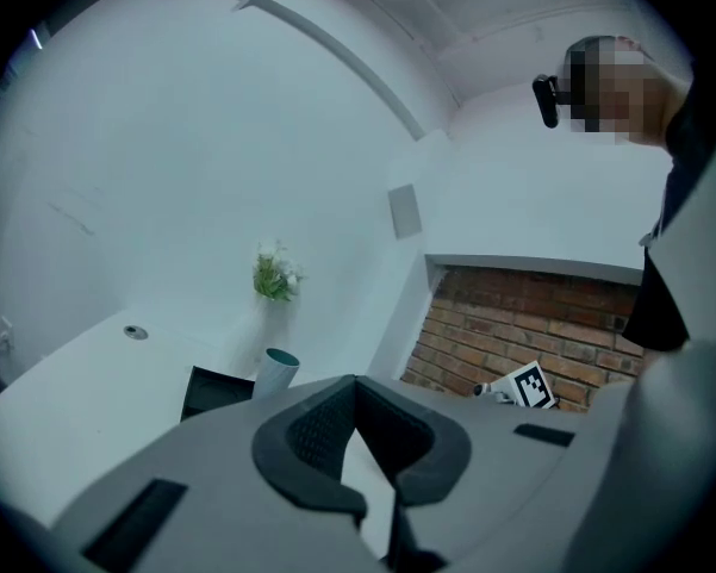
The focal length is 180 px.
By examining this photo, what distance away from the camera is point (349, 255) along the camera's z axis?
706mm

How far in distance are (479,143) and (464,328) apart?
104.5 cm

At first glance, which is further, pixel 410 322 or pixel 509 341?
pixel 410 322

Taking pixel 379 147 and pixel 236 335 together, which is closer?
pixel 236 335

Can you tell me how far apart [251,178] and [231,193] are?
0.262 feet

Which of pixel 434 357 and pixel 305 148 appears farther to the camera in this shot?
pixel 434 357

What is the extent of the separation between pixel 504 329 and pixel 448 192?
686mm

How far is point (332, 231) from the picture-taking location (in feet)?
2.135

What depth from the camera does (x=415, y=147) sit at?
2.731ft

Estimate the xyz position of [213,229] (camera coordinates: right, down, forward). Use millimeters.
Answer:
(-412, -168, 423)

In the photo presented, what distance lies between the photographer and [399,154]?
803mm

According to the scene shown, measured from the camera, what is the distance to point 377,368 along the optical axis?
668 millimetres

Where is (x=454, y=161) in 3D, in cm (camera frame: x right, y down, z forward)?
(56.4, -73.6, 86.6)

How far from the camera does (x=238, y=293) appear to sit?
484mm

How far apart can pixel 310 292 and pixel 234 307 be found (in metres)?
0.257

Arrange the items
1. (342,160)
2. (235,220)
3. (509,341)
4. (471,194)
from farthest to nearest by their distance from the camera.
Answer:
(471,194), (342,160), (509,341), (235,220)

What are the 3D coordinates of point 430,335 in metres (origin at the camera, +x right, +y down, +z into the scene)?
(0.315, 0.210, 0.731)

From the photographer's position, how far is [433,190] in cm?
75.5

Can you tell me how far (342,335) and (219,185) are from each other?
680 mm

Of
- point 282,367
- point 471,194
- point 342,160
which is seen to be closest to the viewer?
point 282,367

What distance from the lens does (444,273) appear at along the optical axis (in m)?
0.813

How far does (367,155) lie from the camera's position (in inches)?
27.40

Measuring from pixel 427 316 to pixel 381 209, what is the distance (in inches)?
20.81
